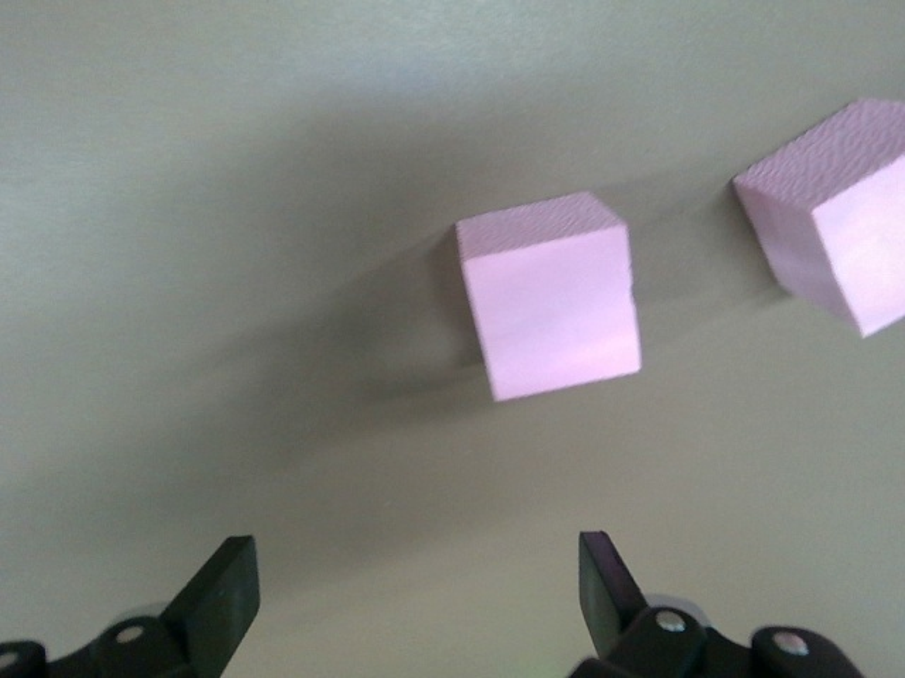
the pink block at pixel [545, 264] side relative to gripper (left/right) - right
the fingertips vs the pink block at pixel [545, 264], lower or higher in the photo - lower
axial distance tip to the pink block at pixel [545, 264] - 0.046 m
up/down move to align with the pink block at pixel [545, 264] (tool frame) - 0.083 m up
